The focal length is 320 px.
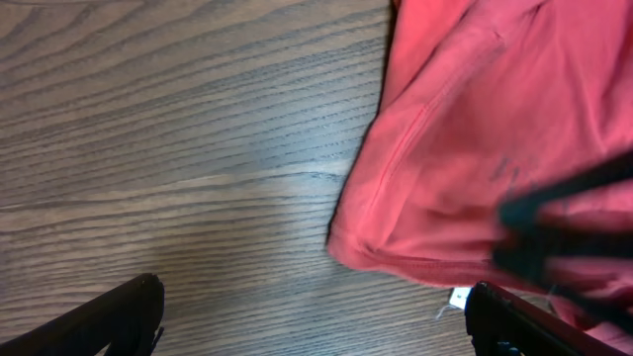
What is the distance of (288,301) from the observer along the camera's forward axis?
8.02 inches

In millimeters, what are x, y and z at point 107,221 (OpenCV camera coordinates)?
(-127, 25, 192)

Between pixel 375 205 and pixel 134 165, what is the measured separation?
0.501ft

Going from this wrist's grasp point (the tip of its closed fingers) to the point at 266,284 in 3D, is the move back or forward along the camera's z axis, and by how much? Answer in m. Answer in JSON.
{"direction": "forward", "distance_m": 0.107}

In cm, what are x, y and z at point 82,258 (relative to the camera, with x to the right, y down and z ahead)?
(-13.9, 4.7, 18.8)

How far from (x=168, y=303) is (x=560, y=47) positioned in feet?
1.078

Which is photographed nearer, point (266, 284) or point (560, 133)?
point (266, 284)

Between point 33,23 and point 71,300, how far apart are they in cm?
16.9

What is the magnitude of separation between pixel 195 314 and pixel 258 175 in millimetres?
94

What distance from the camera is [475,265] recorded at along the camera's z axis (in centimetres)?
21.7

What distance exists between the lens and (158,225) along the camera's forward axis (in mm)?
196

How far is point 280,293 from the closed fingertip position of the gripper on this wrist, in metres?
0.117

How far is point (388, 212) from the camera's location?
0.212 metres

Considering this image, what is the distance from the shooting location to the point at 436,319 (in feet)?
0.711

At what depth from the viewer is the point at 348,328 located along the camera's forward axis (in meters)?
0.208

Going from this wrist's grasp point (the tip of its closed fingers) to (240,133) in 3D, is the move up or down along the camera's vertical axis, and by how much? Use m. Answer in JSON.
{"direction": "up", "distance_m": 0.063}

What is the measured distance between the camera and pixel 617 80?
245 mm

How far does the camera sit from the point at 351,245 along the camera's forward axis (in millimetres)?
203

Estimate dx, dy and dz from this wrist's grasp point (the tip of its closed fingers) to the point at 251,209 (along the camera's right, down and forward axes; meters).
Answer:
(-0.041, -0.014, 0.110)

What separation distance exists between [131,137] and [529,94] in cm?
27.8

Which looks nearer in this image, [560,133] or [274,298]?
[274,298]

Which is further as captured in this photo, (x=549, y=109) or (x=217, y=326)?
(x=549, y=109)

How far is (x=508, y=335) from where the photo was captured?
7.7cm

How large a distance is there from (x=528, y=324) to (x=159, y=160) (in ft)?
0.653

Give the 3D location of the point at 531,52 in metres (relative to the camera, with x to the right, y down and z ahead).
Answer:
(0.160, -0.094, 0.238)
